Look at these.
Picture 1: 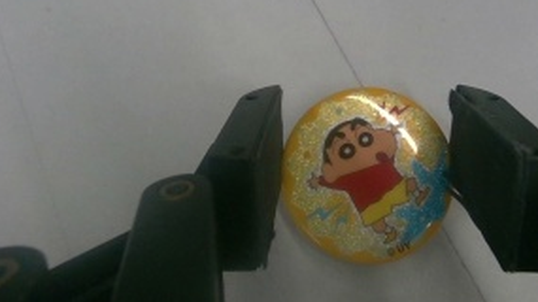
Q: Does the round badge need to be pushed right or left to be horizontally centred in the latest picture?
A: left
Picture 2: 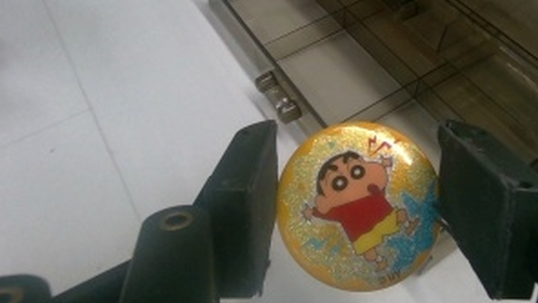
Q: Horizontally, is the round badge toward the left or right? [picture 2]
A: right
